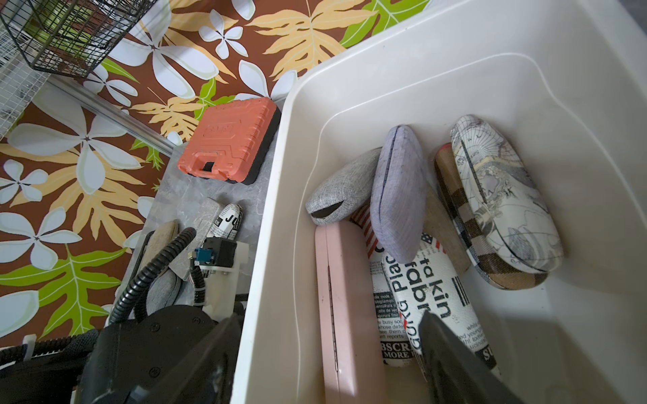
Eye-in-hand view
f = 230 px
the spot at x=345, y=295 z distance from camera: 7.6 inches
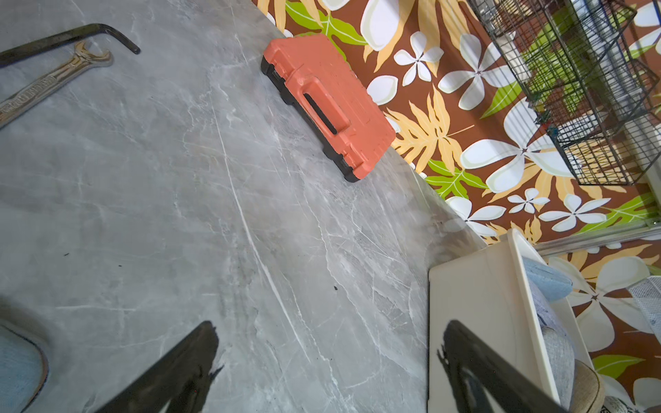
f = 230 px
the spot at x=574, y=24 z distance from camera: 15.2 inches
